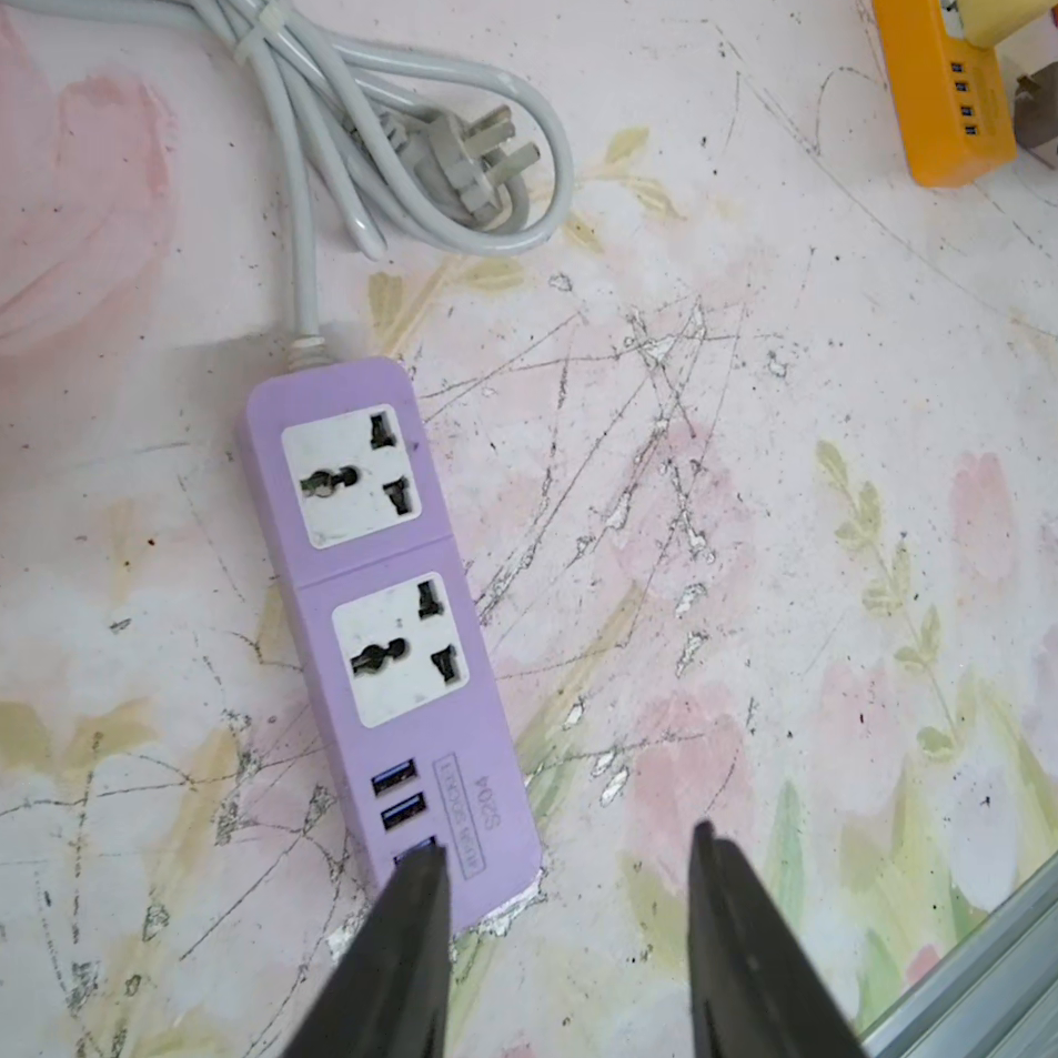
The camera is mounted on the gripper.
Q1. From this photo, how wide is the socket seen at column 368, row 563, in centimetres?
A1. approx. 5.0 centimetres

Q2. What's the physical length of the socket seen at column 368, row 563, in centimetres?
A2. approx. 15.8 centimetres

